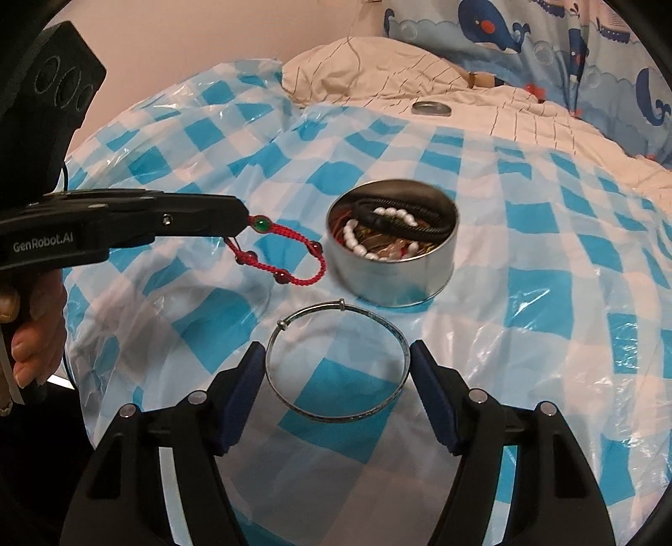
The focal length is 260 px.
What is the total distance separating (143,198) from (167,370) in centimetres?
11.5

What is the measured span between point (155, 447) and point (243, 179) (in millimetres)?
299

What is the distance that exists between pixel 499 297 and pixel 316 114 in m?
0.397

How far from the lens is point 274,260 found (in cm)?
22.1

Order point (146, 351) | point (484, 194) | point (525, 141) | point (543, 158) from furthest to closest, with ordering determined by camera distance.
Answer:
point (525, 141) → point (543, 158) → point (484, 194) → point (146, 351)

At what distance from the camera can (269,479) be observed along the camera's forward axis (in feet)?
0.340

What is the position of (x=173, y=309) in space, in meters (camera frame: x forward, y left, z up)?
(0.174, 0.129, -0.022)

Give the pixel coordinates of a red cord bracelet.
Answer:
[290,252]

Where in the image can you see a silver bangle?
(340, 303)

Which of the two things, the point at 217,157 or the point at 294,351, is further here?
the point at 217,157

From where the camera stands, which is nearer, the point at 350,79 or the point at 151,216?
the point at 151,216

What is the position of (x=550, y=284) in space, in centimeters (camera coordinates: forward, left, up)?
(14.3, -15.7, -0.2)

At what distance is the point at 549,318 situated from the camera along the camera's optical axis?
5.13 inches

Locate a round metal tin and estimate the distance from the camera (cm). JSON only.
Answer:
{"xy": [399, 279], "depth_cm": 16.0}

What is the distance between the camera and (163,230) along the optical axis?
0.089 m

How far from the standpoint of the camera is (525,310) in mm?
141

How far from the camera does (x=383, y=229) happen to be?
17.4 centimetres

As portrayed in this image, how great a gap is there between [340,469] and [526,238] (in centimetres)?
22.8

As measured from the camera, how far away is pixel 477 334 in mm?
145

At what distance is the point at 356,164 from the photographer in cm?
29.6
